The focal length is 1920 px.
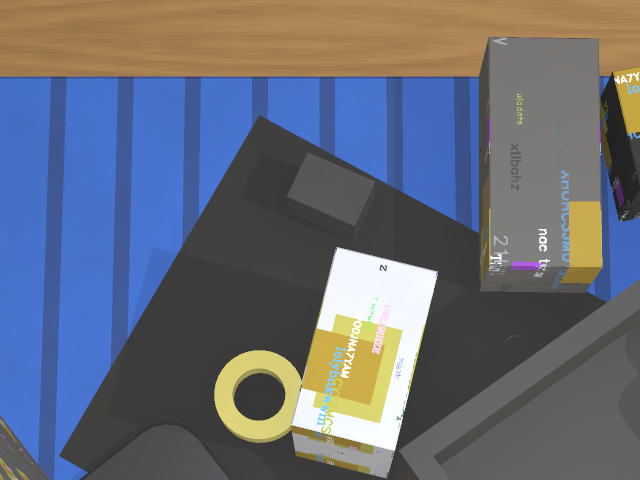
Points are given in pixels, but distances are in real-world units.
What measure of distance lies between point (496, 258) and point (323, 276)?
12.8 cm

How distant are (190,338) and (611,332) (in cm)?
26.4

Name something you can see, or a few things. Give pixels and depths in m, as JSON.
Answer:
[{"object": "box", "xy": [362, 362], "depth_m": 1.032}]

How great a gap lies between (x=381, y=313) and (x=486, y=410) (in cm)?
8.2

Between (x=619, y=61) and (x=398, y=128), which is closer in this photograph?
(x=398, y=128)

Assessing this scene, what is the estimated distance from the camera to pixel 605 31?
2129mm

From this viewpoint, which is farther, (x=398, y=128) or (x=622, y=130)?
(x=398, y=128)

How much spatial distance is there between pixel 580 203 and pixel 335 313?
0.179m

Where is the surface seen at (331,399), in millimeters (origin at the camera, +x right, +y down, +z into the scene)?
(6, 85, 1028)

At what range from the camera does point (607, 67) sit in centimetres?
212.0

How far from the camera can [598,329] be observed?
1067 mm

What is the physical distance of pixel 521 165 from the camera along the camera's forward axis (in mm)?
1130

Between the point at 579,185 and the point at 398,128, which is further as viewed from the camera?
the point at 398,128

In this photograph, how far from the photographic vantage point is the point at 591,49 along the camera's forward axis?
45.11 inches

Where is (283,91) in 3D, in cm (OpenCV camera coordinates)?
(-2.3, -9.5, 122.4)

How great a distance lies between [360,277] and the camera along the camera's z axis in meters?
1.042

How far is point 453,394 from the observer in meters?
1.180

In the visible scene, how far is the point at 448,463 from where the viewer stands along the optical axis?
1.168m
